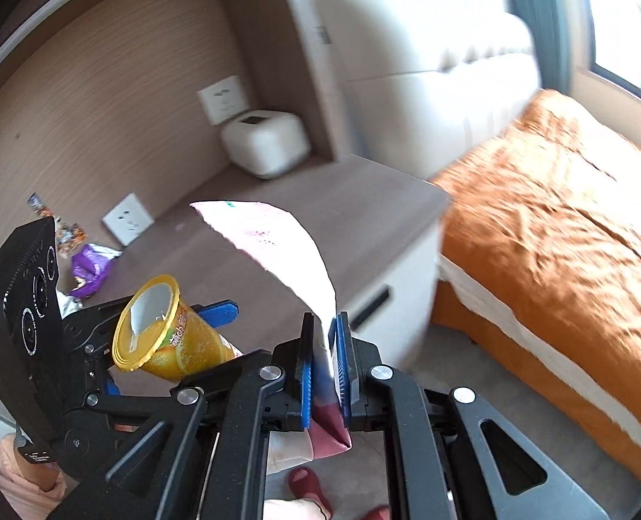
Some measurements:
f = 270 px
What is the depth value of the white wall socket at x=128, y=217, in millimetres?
438
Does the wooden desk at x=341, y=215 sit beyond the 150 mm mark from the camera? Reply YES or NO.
YES
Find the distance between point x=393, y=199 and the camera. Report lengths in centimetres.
33.3
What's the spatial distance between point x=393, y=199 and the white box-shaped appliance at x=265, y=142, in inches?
8.8
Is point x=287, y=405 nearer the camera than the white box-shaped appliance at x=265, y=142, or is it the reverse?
point x=287, y=405
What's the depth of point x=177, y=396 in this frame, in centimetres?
6.4
